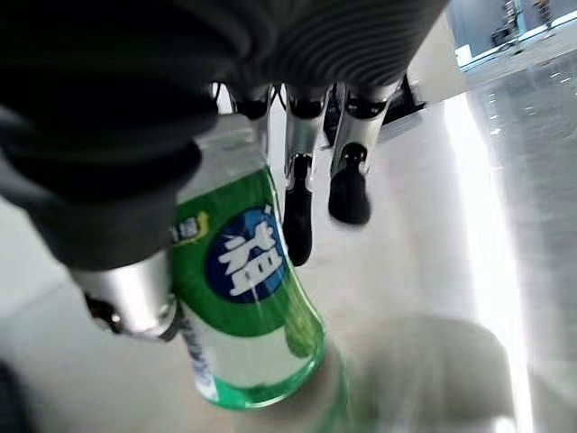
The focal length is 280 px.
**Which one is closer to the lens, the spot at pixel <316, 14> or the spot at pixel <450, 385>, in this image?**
The spot at pixel <316, 14>.

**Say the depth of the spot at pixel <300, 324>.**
About 10.3 centimeters.

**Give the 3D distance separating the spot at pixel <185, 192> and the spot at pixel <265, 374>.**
About 6.7 centimeters.

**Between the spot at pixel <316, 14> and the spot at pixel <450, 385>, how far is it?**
About 17.2 centimeters.

